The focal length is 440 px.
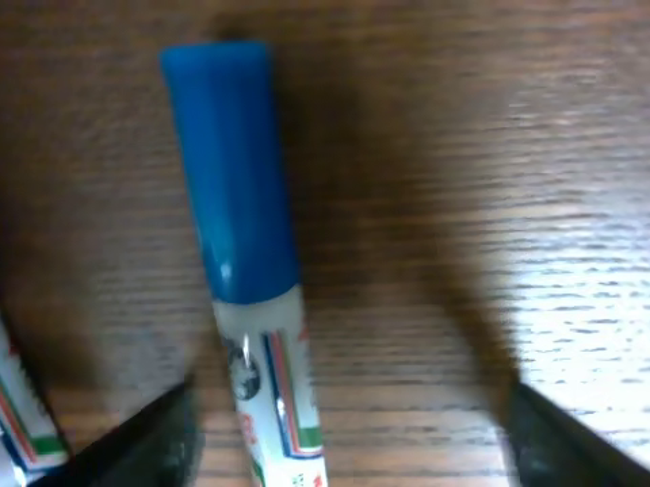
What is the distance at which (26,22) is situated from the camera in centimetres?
7.3

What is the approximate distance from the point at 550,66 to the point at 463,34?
0.61 inches

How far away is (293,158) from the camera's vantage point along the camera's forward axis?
78 millimetres

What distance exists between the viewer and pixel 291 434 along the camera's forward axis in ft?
0.271

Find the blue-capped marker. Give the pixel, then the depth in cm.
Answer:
(234,176), 6.4 cm

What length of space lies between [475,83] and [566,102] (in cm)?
1.6

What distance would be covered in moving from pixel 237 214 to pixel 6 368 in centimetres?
6.0

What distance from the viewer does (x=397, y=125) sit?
0.074m

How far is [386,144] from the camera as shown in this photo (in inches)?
2.97

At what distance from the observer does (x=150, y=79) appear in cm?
7.5

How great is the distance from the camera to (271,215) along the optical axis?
67 millimetres

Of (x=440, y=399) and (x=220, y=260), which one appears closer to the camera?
(x=220, y=260)

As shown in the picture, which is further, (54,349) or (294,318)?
(54,349)

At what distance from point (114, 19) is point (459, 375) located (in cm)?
9.2

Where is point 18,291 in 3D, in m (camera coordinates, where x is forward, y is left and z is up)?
(0.092, 0.061, -0.010)

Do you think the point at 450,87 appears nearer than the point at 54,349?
Yes

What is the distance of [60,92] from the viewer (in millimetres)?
77

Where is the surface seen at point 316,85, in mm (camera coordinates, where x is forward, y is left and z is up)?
(73, 1, 26)
